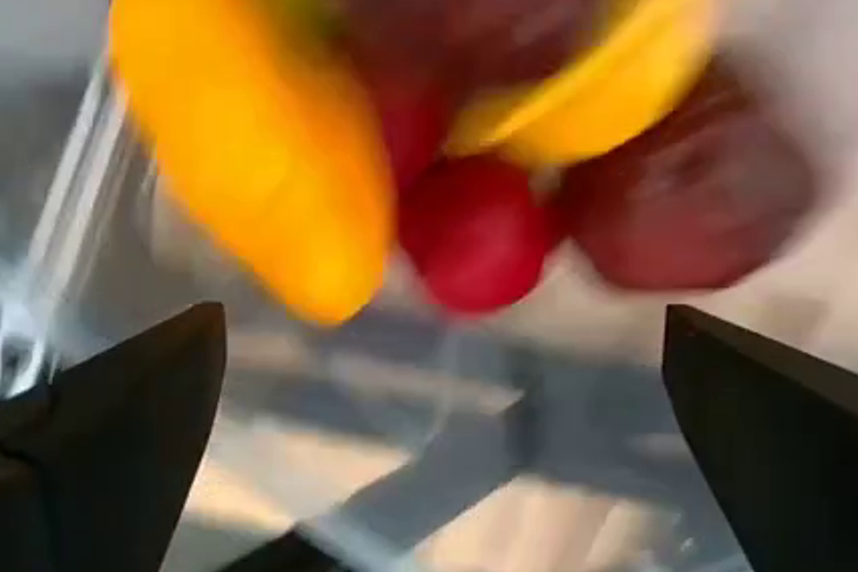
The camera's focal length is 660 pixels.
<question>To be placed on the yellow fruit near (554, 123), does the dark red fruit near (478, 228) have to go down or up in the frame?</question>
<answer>up</answer>
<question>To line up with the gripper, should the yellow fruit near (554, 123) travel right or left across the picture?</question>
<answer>left</answer>
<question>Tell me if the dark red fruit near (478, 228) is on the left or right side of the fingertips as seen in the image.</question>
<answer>right</answer>
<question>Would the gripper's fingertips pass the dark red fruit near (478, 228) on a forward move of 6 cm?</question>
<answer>no</answer>
